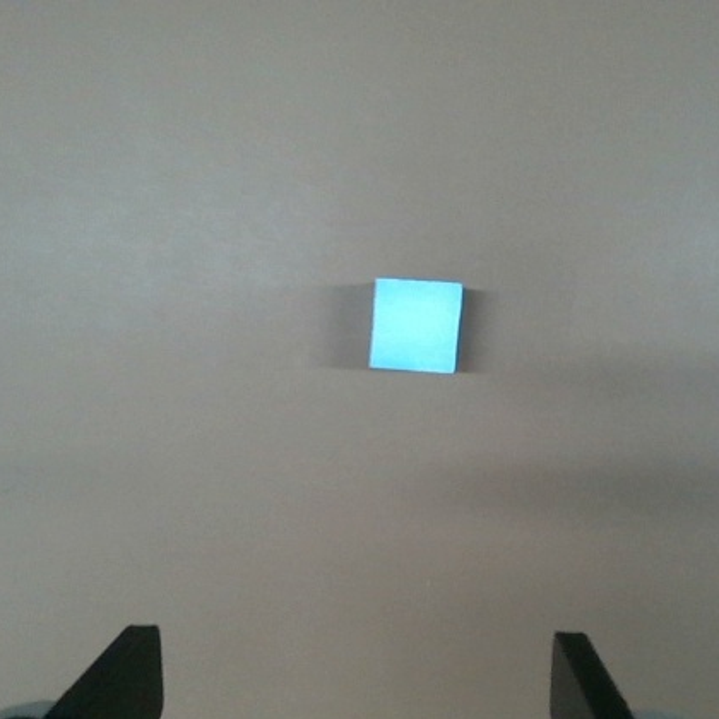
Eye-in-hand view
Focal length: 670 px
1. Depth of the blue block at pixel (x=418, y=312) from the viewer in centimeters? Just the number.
45.0
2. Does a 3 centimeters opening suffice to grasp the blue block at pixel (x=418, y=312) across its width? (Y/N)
N
